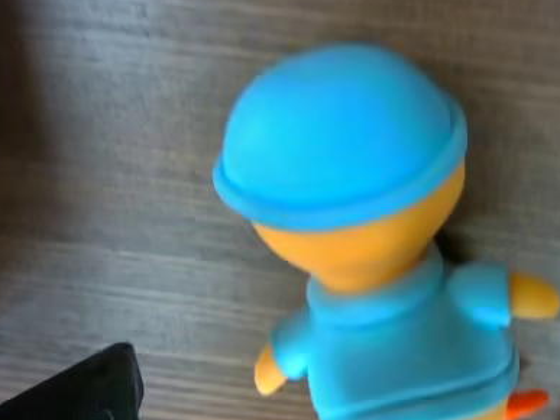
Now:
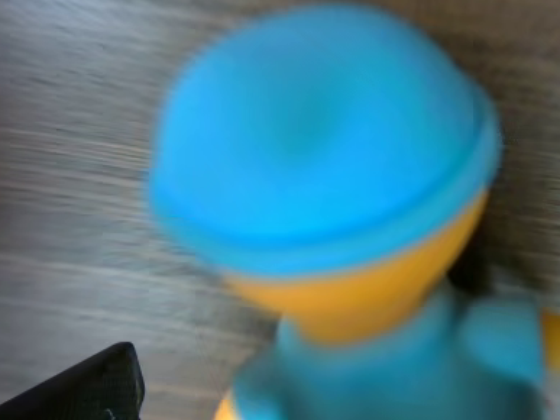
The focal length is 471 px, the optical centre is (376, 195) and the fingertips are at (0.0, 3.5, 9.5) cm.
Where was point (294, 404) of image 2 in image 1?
[319, 350]
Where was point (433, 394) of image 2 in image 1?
[426, 335]
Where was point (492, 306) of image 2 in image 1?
[472, 269]
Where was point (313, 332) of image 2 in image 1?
[335, 287]
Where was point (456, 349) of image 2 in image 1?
[444, 302]
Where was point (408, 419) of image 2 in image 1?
[407, 354]
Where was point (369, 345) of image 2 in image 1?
[377, 298]
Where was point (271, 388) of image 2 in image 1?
[301, 337]
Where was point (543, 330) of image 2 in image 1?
[511, 286]
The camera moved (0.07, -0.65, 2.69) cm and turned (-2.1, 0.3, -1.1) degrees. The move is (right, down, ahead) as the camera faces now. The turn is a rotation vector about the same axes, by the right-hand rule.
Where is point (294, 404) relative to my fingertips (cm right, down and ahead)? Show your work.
Match in image 1: (319, 350)
Lens distortion: small
With the camera's turn undone = (319, 350) rotated by (2.1, -0.3, 1.1) degrees = (314, 330)
Parallax in y = 330 - 404 = -74 px
Pixels from centre = 330 - 195 = 135 px
Depth = (focal length * move down - pixels from centre * move ahead) / parallax = (471 * (-0.65) - 135 * 2.69) / (-74) = (-306.15 - 363.15) / (-74) = -669.3 / (-74) = 9.0 cm
Right of the camera = (x - centre x) * depth / focal length = (294 - 376) * 9.0 / 471 = -1.6 cm
Down from the camera = (y - centre y) * depth / focal length = (404 - 195) * 9.0 / 471 = 4.0 cm
Offset = (right, down, depth) - fingertips = (-1.6, 4.0, 9.0) - (0.0, 3.5, 9.5) = (-1.6, 0.5, -0.5) cm
Would closing now pinch that exact spot? yes
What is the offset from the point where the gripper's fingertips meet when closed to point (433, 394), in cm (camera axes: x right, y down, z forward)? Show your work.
Match in image 1: (426, 335)
Lens distortion: small
With the camera's turn undone = (426, 335) rotated by (2.1, -0.3, 1.1) degrees = (421, 317)
Parallax in y = 317 - 394 = -77 px
Pixels from centre = 317 - 195 = 122 px
Depth = (focal length * move down - pixels from centre * move ahead) / parallax = (471 * (-0.65) - 122 * 2.69) / (-77) = (-306.15 - 328.18) / (-77) = -634.33 / (-77) = 8.2 cm
Right of the camera = (x - centre x) * depth / focal length = (433 - 376) * 8.2 / 471 = 1.0 cm
Down from the camera = (y - centre y) * depth / focal length = (394 - 195) * 8.2 / 471 = 3.5 cm
Offset = (right, down, depth) - fingertips = (1.0, 3.5, 8.2) - (0.0, 3.5, 9.5) = (1.0, 0.0, -1.3) cm
Would closing now pinch that exact spot? yes
